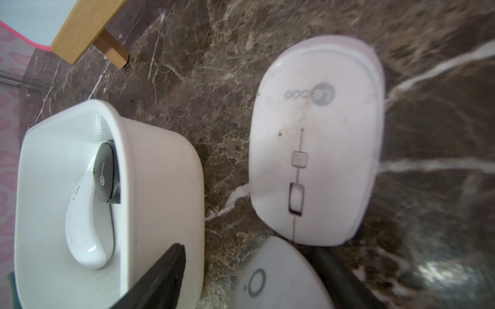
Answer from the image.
Give me the fingertip distance to the smaller white mouse located at column 88, row 217. Use cm. Roughly is fine. Just the number. -> 20
Is the large white mouse located at column 315, row 138 on the left or right of the gripper as seen in the photo? -> right
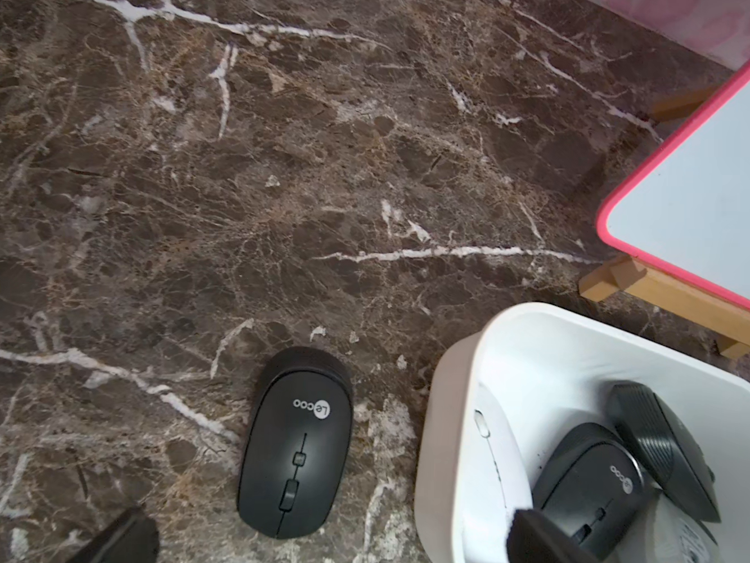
Give me the fingertip distance to the white storage box located at column 544, row 355. Use cm. Roughly is fine. Just the number. -> 23
Is the black mouse located at column 301, row 411 on the left or right of the gripper as seen in the photo? -> left
